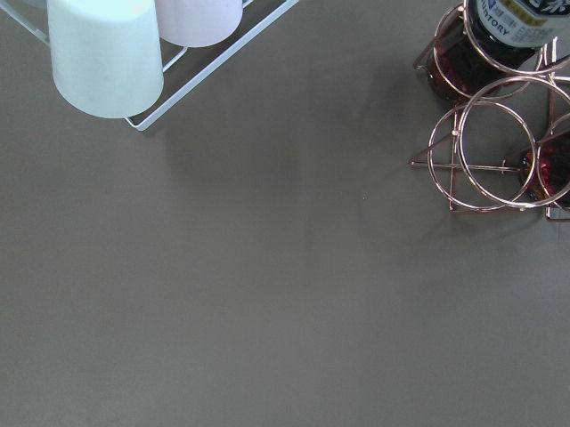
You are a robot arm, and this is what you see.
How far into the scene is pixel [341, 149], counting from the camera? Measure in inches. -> 15.3
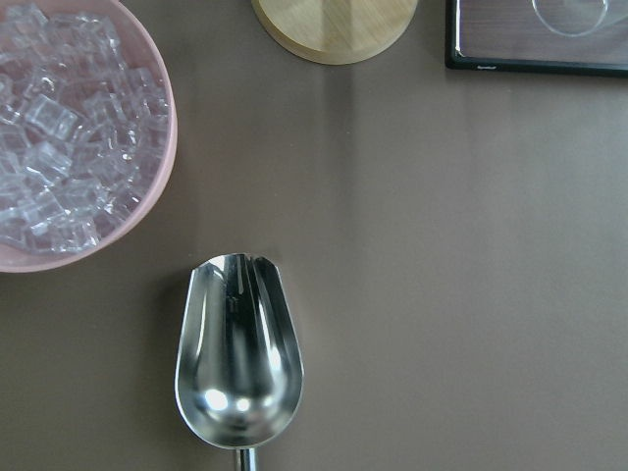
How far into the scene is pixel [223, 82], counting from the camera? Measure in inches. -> 15.5
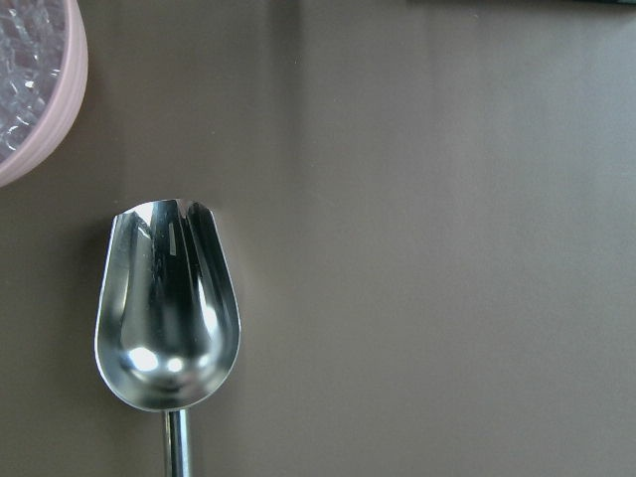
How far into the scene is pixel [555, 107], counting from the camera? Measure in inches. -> 14.4
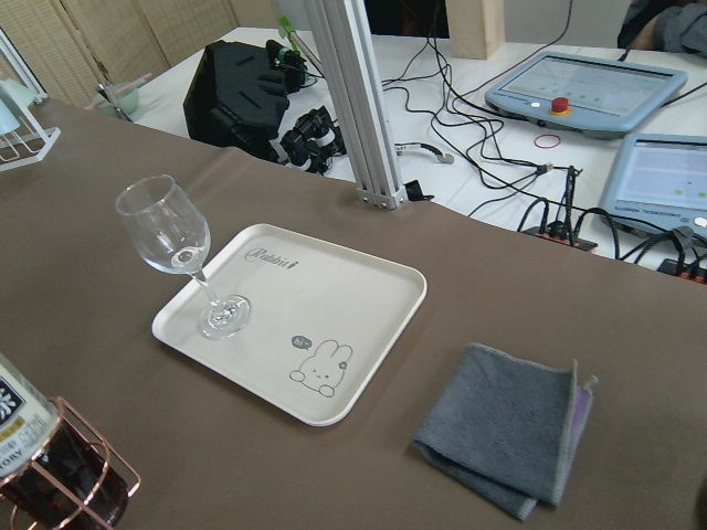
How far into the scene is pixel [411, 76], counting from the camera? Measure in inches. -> 48.0
